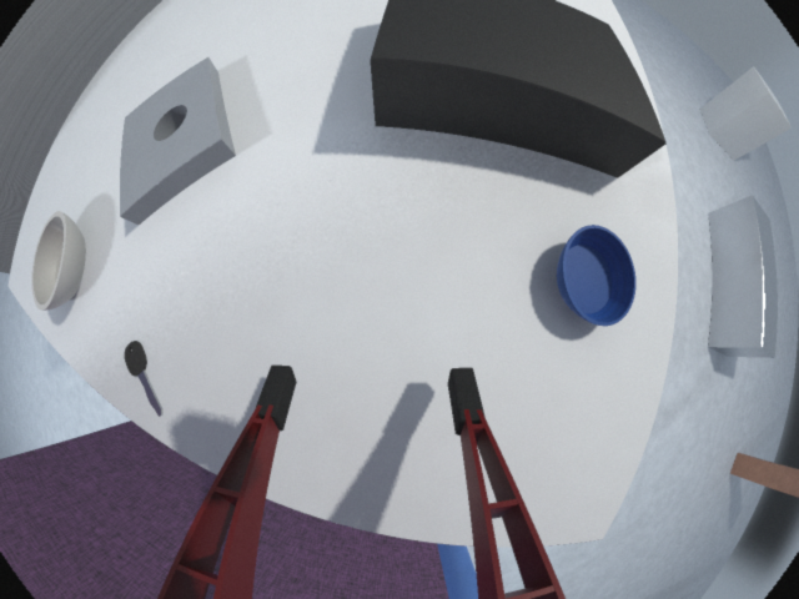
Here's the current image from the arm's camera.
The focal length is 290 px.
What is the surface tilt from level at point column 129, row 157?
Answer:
0 deg
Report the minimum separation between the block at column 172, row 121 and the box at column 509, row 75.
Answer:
9.2 cm
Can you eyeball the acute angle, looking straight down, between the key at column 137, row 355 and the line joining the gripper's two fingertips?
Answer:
57 deg
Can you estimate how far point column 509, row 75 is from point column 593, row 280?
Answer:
12.2 cm
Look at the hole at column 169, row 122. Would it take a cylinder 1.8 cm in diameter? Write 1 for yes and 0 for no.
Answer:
1
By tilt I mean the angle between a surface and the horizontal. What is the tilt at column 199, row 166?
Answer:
90 deg
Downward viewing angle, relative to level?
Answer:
84 deg
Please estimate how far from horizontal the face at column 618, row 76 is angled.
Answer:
0 deg
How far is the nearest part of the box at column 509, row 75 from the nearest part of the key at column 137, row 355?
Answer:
20.7 cm
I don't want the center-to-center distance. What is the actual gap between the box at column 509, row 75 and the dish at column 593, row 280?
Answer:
5.2 cm
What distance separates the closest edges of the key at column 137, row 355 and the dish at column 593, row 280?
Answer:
24.8 cm
